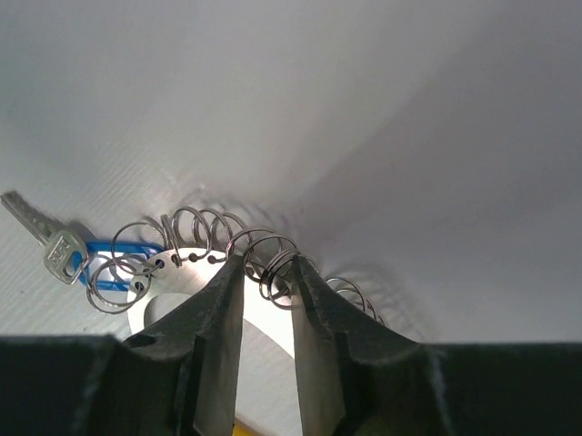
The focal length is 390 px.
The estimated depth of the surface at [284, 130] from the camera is 14.4 cm.
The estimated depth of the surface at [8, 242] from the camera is 17.9 cm.
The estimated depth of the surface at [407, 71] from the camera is 13.2 cm.
